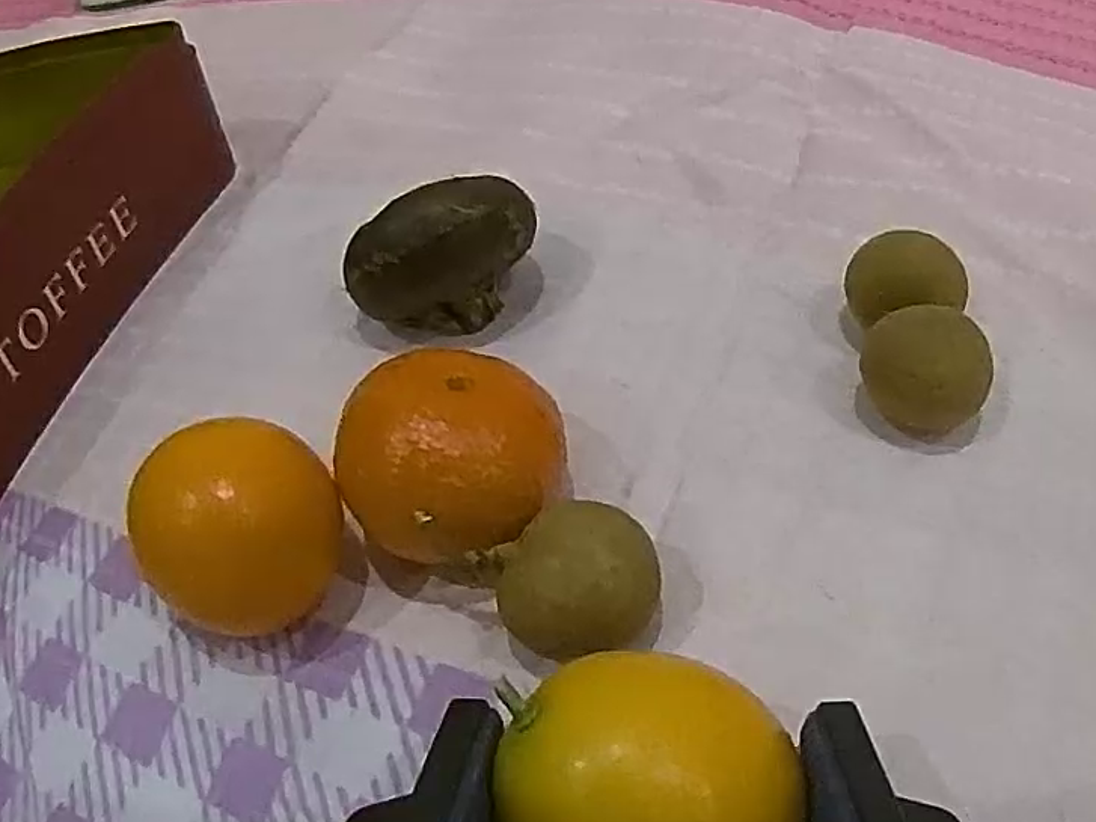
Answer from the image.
**Question:** Between the claim that the yellow-orange fruit @ (x=649, y=795) is further left than the dark wrinkled fruit @ (x=440, y=255) and the claim that the dark wrinkled fruit @ (x=440, y=255) is further left than the yellow-orange fruit @ (x=649, y=795), which is mistaken, the second claim or the first claim?
**Answer:** the first claim

**Question:** Splitting the picture with one vertical line so the yellow-orange fruit @ (x=649, y=795) and the dark wrinkled fruit @ (x=440, y=255) land on different sides, which side gets the dark wrinkled fruit @ (x=440, y=255): right or left?
**Answer:** left

**Question:** After rotating the image 180 degrees, would the small brown-green fruit @ (x=581, y=576) be shown higher than the yellow-orange fruit @ (x=649, y=795)?
**Answer:** no

